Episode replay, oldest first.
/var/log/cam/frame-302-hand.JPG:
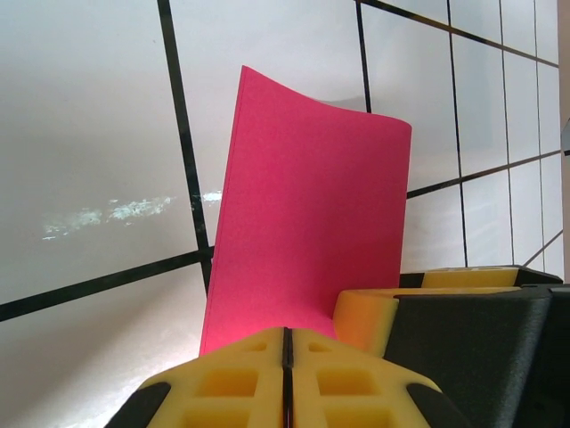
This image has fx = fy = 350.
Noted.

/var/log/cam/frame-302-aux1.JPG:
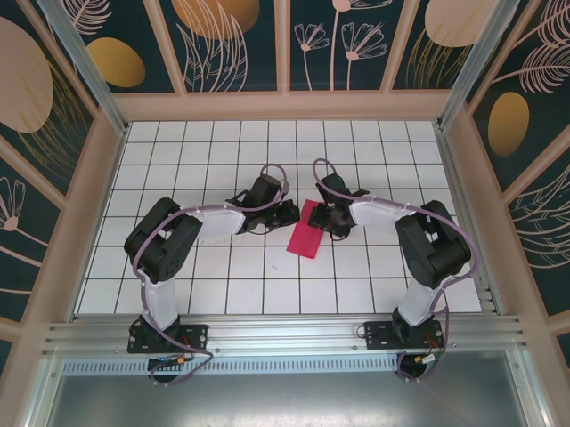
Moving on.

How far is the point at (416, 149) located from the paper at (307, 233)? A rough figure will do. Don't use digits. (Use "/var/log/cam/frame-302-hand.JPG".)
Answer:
Ten centimetres
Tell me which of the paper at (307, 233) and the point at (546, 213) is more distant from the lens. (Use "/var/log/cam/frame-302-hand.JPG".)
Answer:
The point at (546, 213)
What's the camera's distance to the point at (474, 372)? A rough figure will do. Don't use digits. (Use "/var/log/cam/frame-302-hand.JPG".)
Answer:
Nine centimetres
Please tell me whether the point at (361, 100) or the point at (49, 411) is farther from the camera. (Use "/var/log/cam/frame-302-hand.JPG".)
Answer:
The point at (361, 100)
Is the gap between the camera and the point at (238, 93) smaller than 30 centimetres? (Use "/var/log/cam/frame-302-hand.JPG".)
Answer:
Yes
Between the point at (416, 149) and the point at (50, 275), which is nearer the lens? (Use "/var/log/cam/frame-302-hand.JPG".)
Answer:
The point at (50, 275)
